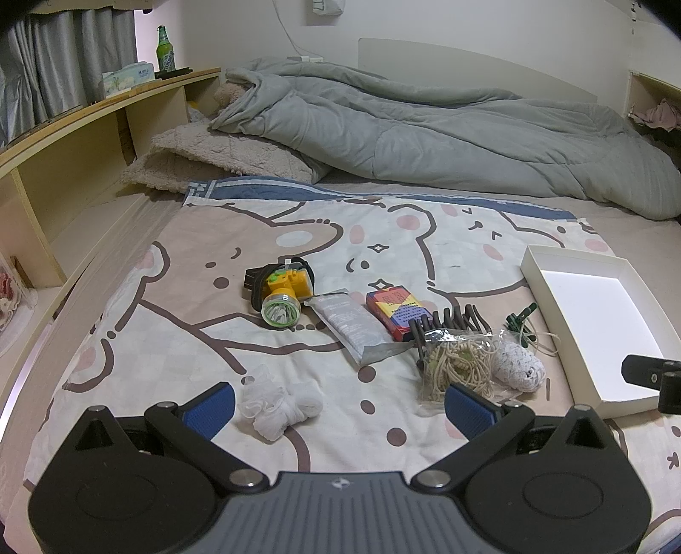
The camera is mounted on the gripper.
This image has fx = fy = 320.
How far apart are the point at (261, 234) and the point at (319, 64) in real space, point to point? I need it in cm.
68.8 cm
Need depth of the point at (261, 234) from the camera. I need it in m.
0.574 m
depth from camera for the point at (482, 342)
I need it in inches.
12.7 in
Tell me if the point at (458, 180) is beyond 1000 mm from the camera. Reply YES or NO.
NO
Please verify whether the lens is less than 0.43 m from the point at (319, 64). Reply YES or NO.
NO
